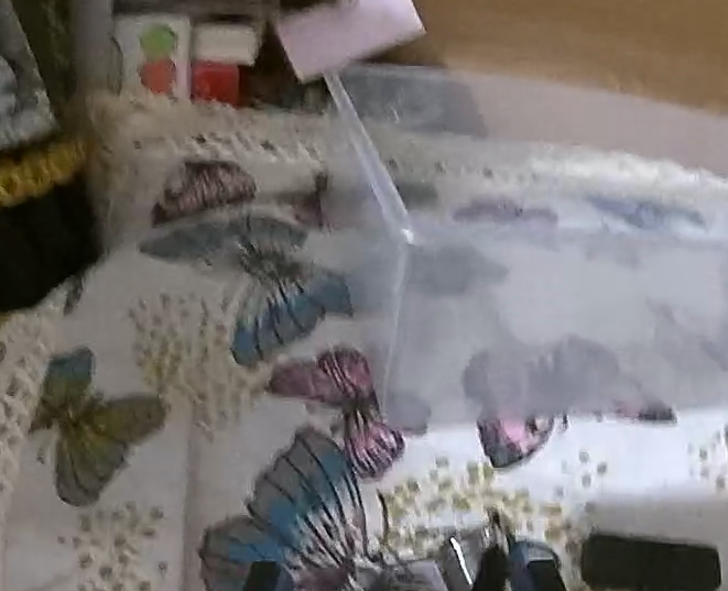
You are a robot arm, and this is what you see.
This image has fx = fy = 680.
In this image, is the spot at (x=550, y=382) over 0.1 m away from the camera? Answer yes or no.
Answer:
yes
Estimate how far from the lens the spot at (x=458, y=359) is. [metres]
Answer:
around 0.195 m
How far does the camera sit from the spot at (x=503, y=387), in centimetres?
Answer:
around 20.5 cm
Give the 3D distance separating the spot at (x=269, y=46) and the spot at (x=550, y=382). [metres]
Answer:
around 0.229 m
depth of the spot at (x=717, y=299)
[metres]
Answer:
around 0.197 m
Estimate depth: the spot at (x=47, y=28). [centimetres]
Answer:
around 21.4 cm
